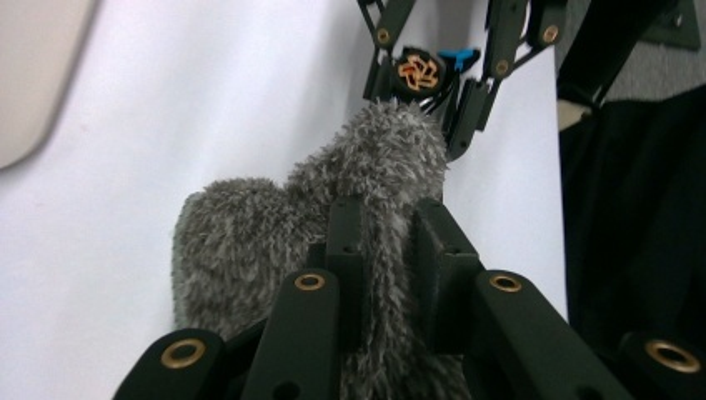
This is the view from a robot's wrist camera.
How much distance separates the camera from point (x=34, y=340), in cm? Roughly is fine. 17cm
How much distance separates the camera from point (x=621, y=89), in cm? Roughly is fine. 104cm
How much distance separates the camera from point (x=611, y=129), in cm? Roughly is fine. 31cm
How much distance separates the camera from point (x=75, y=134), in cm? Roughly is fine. 21cm
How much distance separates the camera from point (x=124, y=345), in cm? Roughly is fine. 17cm
